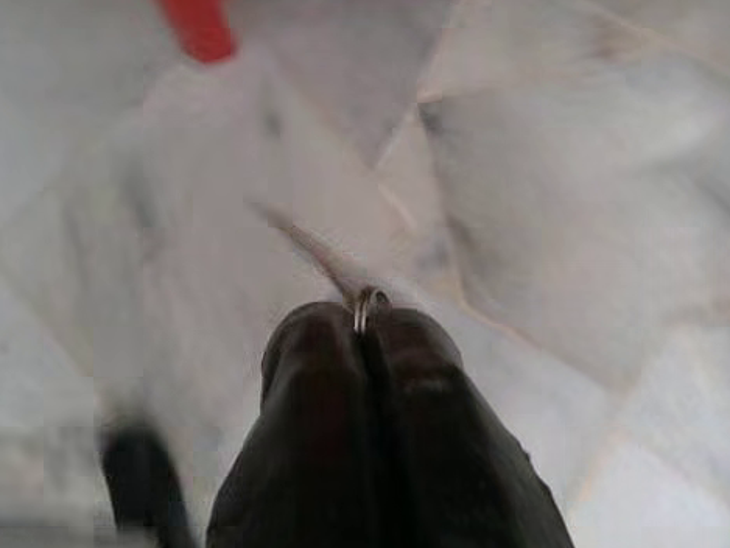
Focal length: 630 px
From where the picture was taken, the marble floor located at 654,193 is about 62.1 cm away.
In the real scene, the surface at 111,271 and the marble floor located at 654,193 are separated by 56.0 cm, point to point.
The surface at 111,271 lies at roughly 66.5 cm from the camera.
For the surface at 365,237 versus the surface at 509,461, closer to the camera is the surface at 509,461.
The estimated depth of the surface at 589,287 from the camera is 62.1 cm.
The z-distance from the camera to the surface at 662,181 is 62.1 cm.
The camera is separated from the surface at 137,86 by 68.0 cm.
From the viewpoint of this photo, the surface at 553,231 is 62.8 cm away.
